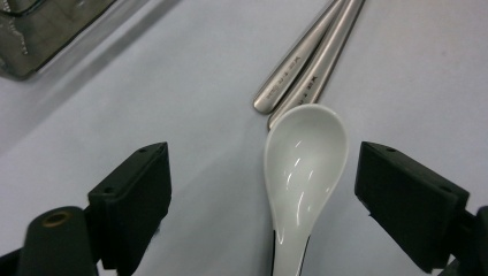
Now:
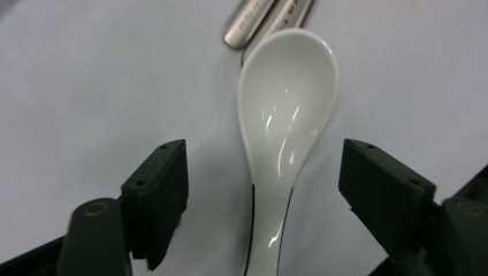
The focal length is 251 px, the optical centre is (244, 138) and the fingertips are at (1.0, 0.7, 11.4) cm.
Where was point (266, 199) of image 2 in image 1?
[285, 245]
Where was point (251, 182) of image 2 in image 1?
[272, 228]
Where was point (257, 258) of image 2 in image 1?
out of view
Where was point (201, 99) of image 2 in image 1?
[232, 153]
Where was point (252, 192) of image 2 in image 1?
[272, 237]
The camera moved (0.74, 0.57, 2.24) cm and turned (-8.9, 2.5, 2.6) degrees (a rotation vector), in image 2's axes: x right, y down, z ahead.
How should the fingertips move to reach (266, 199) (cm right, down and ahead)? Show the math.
In image 1: (285, 245)
Lens distortion: small
Corrected for the turn = (285, 245) rotated by (8.9, -2.5, -2.6) degrees = (276, 199)
Shift in x = 276 - 266 = 10 px
Pixels from centre = 276 - 244 = 32 px
Depth = (focal length · move right - pixels from centre · move ahead) / shift = (251 · 0.74 - 32 · 2.24) / 10 = (185.74 - 71.68) / 10 = 114.06 / 10 = 11.4 cm
Right of the camera = (x - centre x) · depth / focal length = (266 - 244) · 11.4 / 251 = 1.0 cm
Down from the camera = (y - centre y) · depth / focal length = (199 - 138) · 11.4 / 251 = 2.8 cm
Offset = (right, down, depth) - fingertips = (1.0, 2.8, 11.4) - (1.0, 0.7, 11.4) = (0.0, 2.1, 0.0) cm
Between the fingers? no
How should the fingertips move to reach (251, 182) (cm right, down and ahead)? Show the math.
In image 1: (272, 228)
Lens distortion: small
Corrected for the turn = (272, 228) rotated by (8.9, -2.5, -2.6) degrees = (263, 185)
Shift in x = 263 - 251 = 12 px
Pixels from centre = 263 - 244 = 19 px
Depth = (focal length · move right - pixels from centre · move ahead) / shift = (251 · 0.74 - 19 · 2.24) / 12 = (185.74 - 42.56) / 12 = 143.18 / 12 = 11.9 cm
Right of the camera = (x - centre x) · depth / focal length = (251 - 244) · 11.9 / 251 = 0.3 cm
Down from the camera = (y - centre y) · depth / focal length = (182 - 138) · 11.9 / 251 = 2.1 cm
Offset = (right, down, depth) - fingertips = (0.3, 2.1, 11.9) - (1.0, 0.7, 11.4) = (-0.7, 1.4, 0.5) cm
Between the fingers? maybe
